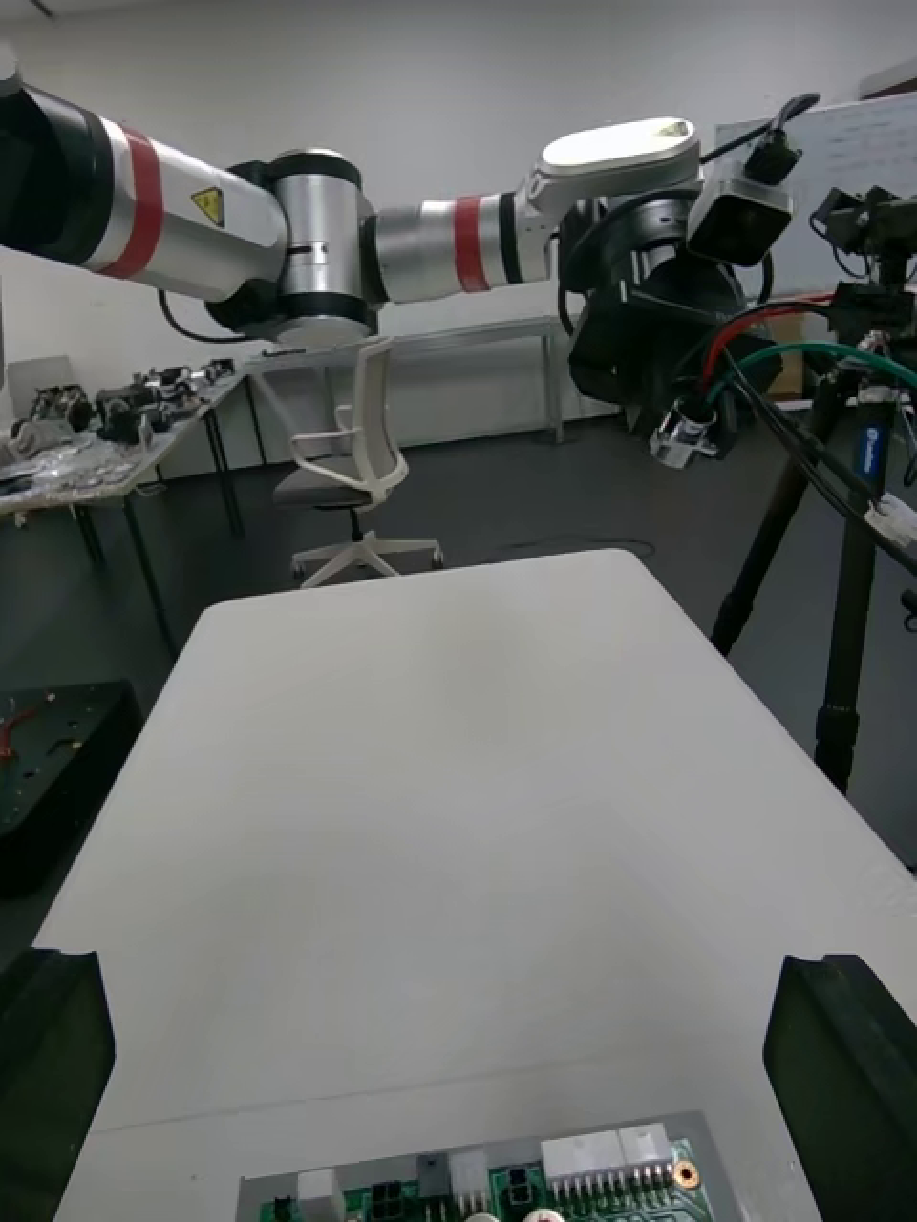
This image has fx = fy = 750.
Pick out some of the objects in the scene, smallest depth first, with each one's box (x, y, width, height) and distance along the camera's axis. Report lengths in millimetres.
1. white office chair: [273, 340, 170, 248], 2767 mm
2. whiteboard: [716, 95, 201, 199], 3750 mm

